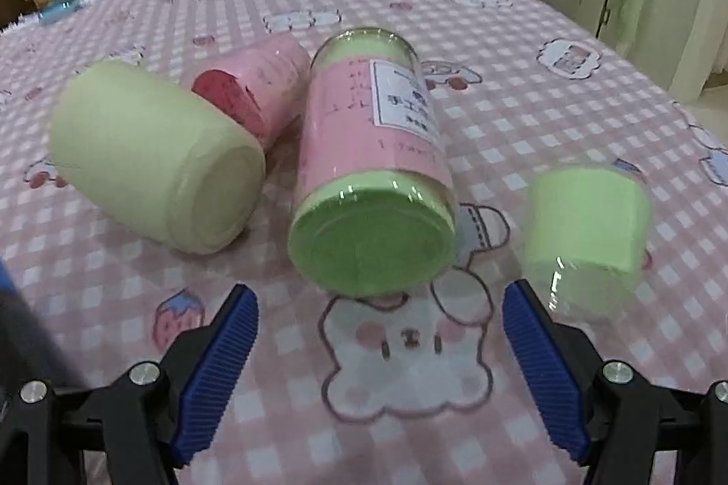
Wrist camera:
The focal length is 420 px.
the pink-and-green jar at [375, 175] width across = 5.8cm
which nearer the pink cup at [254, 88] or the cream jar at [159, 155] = the cream jar
